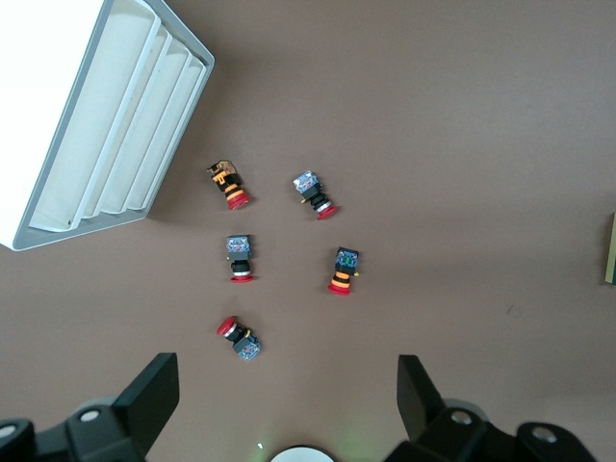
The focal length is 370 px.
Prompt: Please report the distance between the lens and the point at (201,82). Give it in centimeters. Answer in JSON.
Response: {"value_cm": 58.3}

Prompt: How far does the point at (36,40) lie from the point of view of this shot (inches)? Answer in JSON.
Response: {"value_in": 12.5}

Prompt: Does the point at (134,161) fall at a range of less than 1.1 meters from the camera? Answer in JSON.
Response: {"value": true}

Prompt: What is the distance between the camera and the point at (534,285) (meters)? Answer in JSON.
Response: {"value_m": 0.642}

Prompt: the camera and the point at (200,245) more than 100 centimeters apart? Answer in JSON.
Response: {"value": false}

